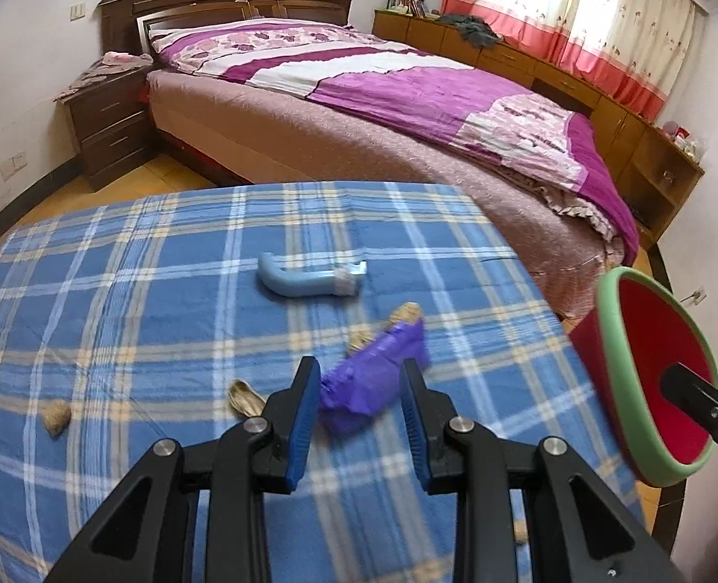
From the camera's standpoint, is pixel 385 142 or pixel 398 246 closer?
pixel 398 246

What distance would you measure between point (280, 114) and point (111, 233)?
66.1 centimetres

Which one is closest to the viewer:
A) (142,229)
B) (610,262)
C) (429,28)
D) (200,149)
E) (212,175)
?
(142,229)

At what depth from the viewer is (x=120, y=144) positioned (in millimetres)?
1037

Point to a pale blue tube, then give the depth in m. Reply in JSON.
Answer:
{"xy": [312, 281], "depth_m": 0.198}

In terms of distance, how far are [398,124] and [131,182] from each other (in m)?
1.274

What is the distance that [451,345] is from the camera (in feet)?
0.659

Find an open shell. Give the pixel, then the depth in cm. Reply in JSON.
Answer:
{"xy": [246, 397], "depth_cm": 15.3}

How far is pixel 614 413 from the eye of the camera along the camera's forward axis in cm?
16.5

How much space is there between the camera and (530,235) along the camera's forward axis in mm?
544

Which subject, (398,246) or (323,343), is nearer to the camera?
(323,343)

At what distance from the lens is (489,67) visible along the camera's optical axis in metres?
2.071

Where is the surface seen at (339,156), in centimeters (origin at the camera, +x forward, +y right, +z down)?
(68.7, -4.8, -31.8)

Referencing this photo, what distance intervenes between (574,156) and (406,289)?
0.843 metres

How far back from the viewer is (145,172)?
3.870ft

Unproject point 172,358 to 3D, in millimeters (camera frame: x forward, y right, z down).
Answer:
(161, -112, 41)

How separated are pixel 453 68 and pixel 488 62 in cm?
124.8

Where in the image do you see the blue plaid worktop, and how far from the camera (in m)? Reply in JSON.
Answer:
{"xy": [139, 306], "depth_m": 0.177}

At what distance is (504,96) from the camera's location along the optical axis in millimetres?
1038

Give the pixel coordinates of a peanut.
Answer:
[407, 314]

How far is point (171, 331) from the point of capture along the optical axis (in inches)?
6.76

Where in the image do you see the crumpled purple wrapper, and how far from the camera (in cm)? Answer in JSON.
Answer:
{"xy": [375, 380], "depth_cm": 15.2}
